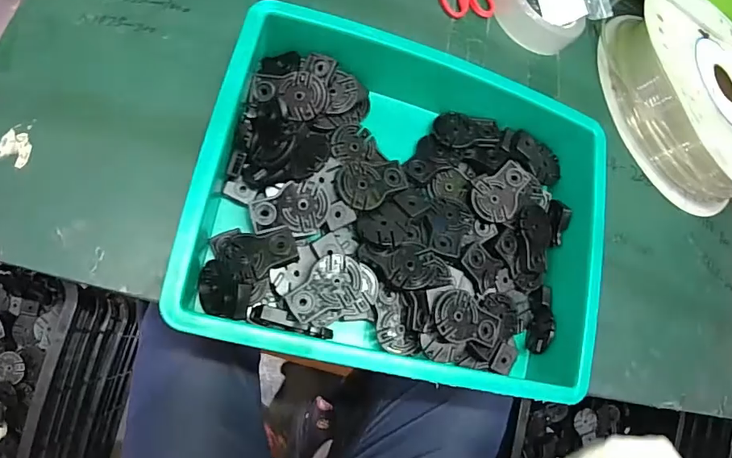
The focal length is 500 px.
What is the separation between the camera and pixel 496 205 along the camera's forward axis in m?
0.434

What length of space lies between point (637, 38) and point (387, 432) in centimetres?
57.3

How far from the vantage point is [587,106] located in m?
0.538

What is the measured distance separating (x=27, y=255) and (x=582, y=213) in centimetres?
48.7

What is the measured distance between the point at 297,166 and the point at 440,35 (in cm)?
24.2

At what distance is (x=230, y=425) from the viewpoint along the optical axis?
0.450 meters

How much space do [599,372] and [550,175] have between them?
213 millimetres

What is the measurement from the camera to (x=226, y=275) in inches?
14.29

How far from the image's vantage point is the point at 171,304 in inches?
11.76

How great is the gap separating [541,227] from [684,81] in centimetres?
26.7

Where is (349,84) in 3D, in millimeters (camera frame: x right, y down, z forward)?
(-13, -126, 419)

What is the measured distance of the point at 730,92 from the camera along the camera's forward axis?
1.643 feet

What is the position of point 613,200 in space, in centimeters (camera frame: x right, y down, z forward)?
(28.5, -4.0, 52.5)

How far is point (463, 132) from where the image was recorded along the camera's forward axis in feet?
1.487

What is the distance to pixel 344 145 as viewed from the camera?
1.373 ft

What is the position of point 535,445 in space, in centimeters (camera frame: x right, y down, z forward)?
(25.5, 31.0, 65.0)

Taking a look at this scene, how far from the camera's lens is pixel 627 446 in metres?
0.312

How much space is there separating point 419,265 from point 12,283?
0.509m
